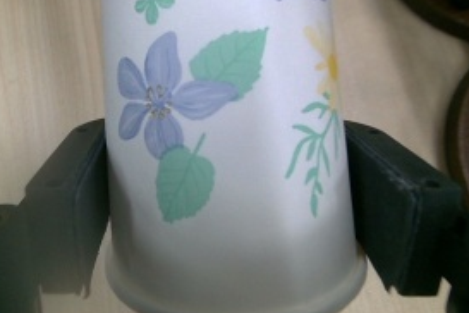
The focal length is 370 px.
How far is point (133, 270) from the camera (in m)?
0.067
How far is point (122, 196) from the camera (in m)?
0.068
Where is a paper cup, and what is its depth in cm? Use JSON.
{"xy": [234, 255], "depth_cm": 5.9}
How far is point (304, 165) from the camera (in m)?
0.061
